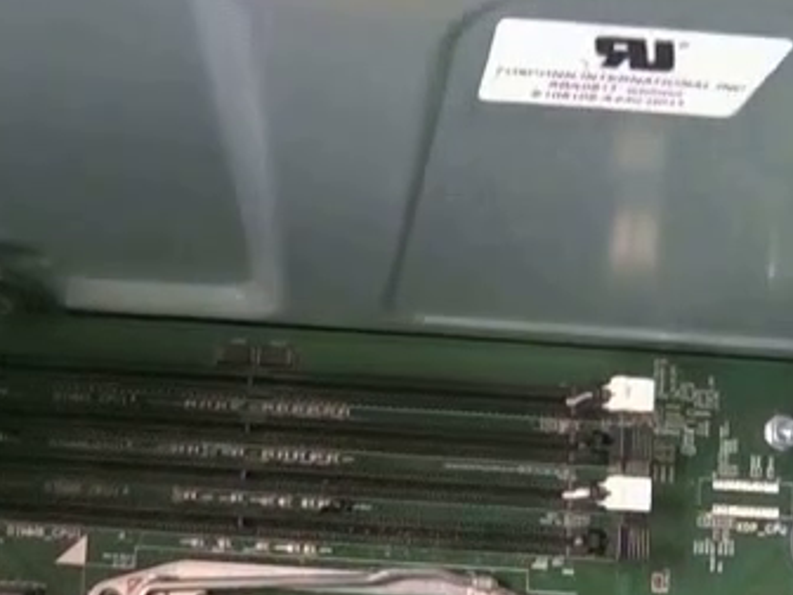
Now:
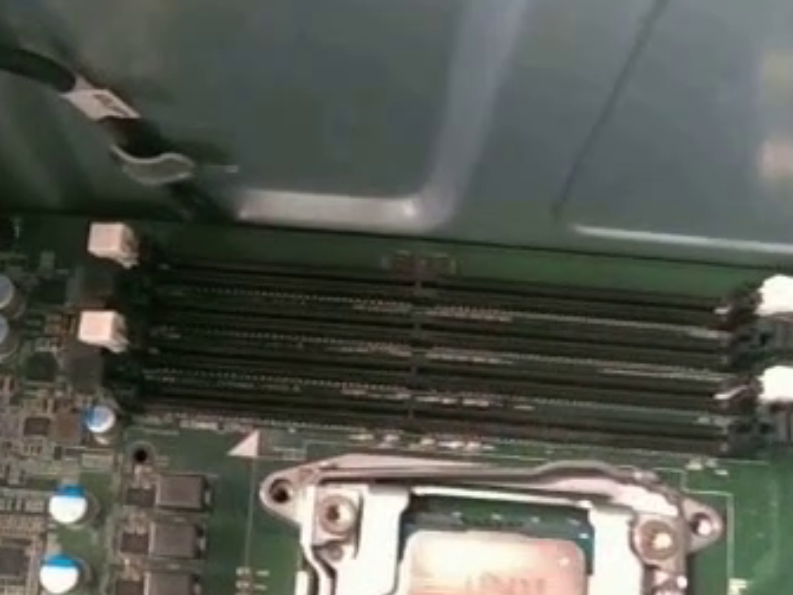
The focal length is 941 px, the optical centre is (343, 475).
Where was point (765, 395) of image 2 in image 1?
[606, 503]
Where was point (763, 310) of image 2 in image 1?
[610, 407]
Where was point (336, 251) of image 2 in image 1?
[168, 340]
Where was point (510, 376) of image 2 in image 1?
[348, 476]
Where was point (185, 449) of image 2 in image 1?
[11, 557]
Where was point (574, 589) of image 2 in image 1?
out of view
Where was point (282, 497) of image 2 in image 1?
out of view
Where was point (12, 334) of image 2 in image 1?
out of view
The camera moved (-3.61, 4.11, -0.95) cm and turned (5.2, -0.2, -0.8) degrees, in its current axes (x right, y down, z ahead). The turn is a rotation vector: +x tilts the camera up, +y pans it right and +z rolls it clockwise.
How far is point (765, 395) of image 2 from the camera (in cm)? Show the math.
In image 1: (606, 503)
Lens distortion: small
Corrected for the turn = (606, 503) rotated by (-5.2, 0.2, 0.8) degrees = (610, 593)
Disparity in y = 593 - 395 = 198 px
Pixels from centre = 593 - 475 = 118 px
Depth = (focal length * move down - pixels from centre * move ahead) / disparity = (941 * 4.11 - 118 * (-0.95)) / 198 = (3867.51 - (-112.1)) / 198 = 3979.61 / 198 = 20.1 cm
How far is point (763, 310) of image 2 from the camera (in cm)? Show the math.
In image 1: (610, 407)
Lens distortion: small
Corrected for the turn = (610, 407) rotated by (-5.2, 0.2, 0.8) degrees = (613, 496)
Disparity in y = 496 - 310 = 186 px
Pixels from centre = 496 - 475 = 21 px
Depth = (focal length * move down - pixels from centre * move ahead) / disparity = (941 * 4.11 - 21 * (-0.95)) / 186 = (3867.51 - (-19.95)) / 186 = 3887.46 / 186 = 20.9 cm
